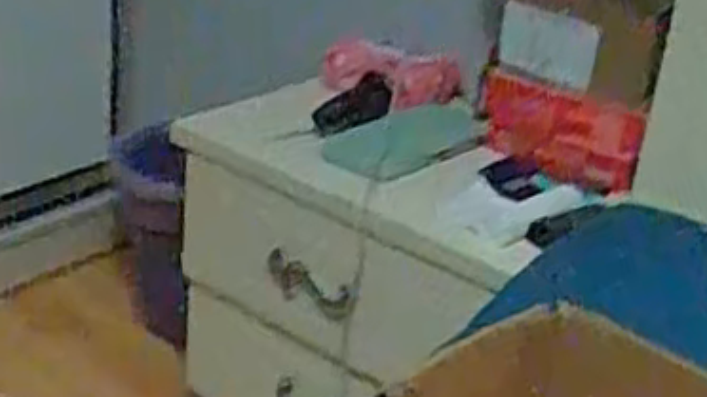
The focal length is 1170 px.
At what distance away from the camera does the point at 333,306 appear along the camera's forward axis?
132.6 centimetres

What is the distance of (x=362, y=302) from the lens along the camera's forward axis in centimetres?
131.4

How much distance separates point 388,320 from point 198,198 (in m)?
0.258

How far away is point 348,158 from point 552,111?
23.1cm

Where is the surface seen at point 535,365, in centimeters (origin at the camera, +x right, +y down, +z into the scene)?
(10.7, 10.0, 72.7)

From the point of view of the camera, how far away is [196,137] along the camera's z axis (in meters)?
1.287

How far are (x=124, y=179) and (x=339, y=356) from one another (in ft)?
1.100

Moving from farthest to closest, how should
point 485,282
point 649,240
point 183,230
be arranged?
1. point 183,230
2. point 485,282
3. point 649,240

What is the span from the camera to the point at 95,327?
57.96 inches

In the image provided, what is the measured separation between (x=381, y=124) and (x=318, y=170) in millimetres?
98

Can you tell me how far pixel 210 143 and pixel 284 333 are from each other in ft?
0.791

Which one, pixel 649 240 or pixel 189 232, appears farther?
pixel 189 232

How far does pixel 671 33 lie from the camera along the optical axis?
1.176 meters

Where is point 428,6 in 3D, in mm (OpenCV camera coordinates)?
(80, -207, 1264)

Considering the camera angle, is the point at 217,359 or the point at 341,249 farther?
the point at 217,359

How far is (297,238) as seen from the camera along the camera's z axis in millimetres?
1280

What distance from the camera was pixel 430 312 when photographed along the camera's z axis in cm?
130.4

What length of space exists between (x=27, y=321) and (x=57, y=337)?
43 mm

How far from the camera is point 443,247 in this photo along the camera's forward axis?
124.2 centimetres

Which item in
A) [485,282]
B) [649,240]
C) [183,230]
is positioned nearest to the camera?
[649,240]

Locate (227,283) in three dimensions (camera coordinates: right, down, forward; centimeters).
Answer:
(-15.0, 10.1, 138.3)

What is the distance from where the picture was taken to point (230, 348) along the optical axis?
1.409m
